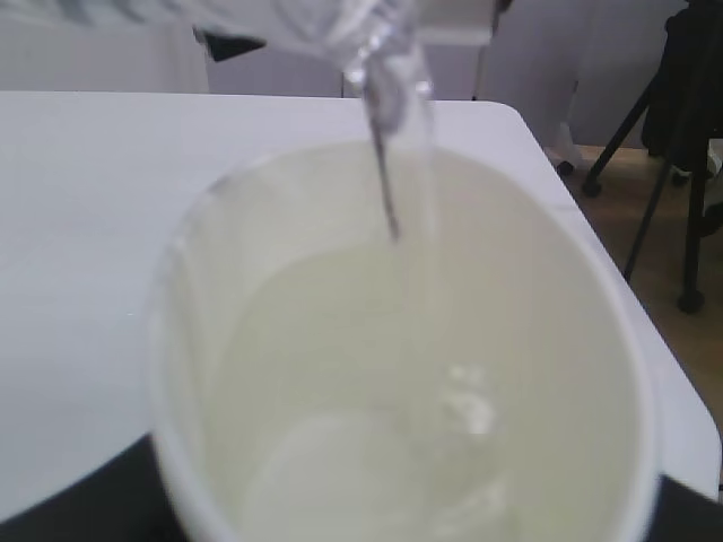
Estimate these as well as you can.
As for point (139, 490) and point (173, 213), the farther away is point (173, 213).
As for point (632, 138) and point (582, 24), the farther away is point (632, 138).
As for point (608, 49) and point (151, 463), the farther away is point (608, 49).
From the viewpoint of this photo, point (78, 379) is 26.7 centimeters away.
